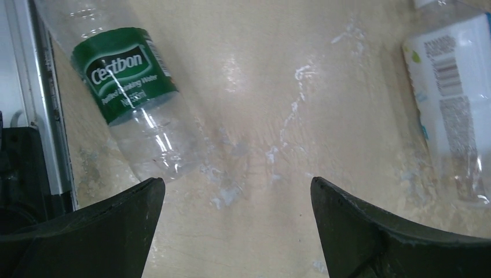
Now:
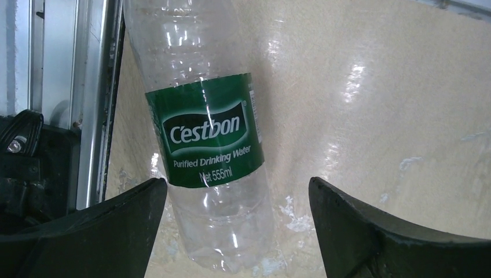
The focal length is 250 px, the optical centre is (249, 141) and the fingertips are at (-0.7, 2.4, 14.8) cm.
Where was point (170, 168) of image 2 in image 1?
[102, 108]
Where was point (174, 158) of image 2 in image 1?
[101, 97]
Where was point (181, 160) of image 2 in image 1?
[106, 95]
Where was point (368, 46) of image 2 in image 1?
out of view
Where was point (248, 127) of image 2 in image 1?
[151, 63]
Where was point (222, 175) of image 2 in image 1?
[138, 97]
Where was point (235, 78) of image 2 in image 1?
[128, 29]
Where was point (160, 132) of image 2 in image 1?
[86, 82]
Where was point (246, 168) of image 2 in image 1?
[158, 91]
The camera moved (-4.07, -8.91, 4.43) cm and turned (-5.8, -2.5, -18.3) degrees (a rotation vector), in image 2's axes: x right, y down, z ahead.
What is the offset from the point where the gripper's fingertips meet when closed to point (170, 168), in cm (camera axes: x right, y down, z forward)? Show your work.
In image 1: (102, 108)
Lens distortion: small
With the camera's turn undone = (102, 108) rotated by (5.8, 2.5, 18.3) degrees = (134, 40)
Shift in y = 40 - 168 = -128 px
Pixels from centre = 40 - 141 = -101 px
Depth = (focal length * move down - pixels from centre * move ahead) / shift = (250 * (-8.91) - (-101) * 4.43) / (-128) = (-2227.5 - (-447.43)) / (-128) = -1780.07 / (-128) = 13.9 cm
Right of the camera = (x - centre x) * depth / focal length = (170 - 249) * 13.9 / 250 = -4.4 cm
Down from the camera = (y - centre y) * depth / focal length = (168 - 141) * 13.9 / 250 = 1.5 cm
Offset = (right, down, depth) - fingertips = (-4.4, 1.5, 13.9) - (-0.7, 2.4, 14.8) = (-3.7, -0.9, -0.9) cm
Between the fingers? maybe
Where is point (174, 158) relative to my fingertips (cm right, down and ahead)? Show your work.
In image 1: (101, 97)
Lens distortion: small
With the camera's turn undone = (101, 97) rotated by (5.8, 2.5, 18.3) degrees = (136, 29)
Shift in y = 29 - 158 = -129 px
Pixels from centre = 29 - 141 = -112 px
Depth = (focal length * move down - pixels from centre * move ahead) / shift = (250 * (-8.91) - (-112) * 4.43) / (-129) = (-2227.5 - (-496.16)) / (-129) = -1731.34 / (-129) = 13.4 cm
Right of the camera = (x - centre x) * depth / focal length = (174 - 249) * 13.4 / 250 = -4.0 cm
Down from the camera = (y - centre y) * depth / focal length = (158 - 141) * 13.4 / 250 = 0.9 cm
Offset = (right, down, depth) - fingertips = (-4.0, 0.9, 13.4) - (-0.7, 2.4, 14.8) = (-3.3, -1.5, -1.4) cm
Between the fingers? no
